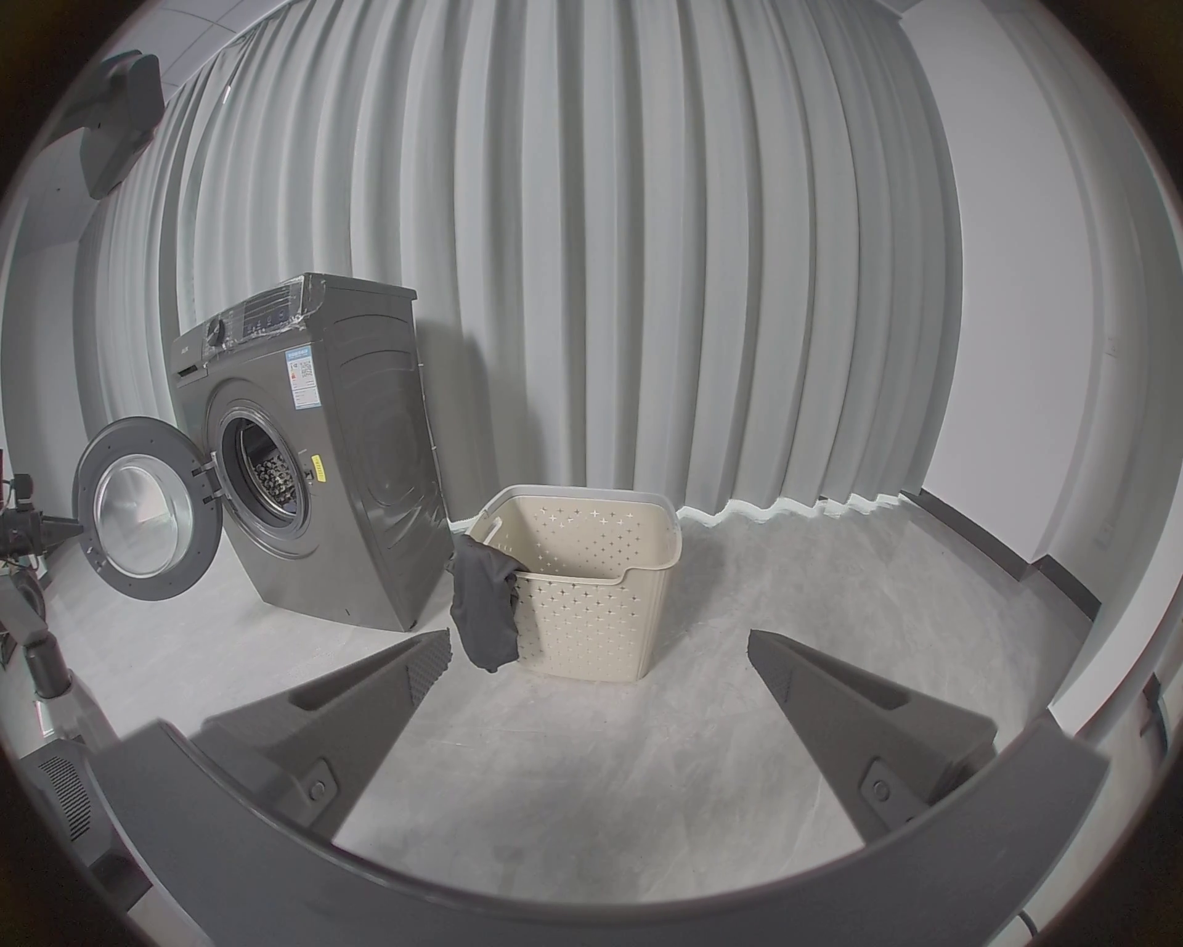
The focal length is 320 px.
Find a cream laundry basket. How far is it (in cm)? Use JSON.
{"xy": [593, 594], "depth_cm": 51.8}
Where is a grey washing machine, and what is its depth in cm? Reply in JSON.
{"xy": [321, 457], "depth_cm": 51.0}
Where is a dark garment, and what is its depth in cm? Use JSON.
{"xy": [483, 601], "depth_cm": 50.3}
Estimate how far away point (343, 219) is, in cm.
76.8
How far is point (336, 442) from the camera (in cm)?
50.9
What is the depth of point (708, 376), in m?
1.072
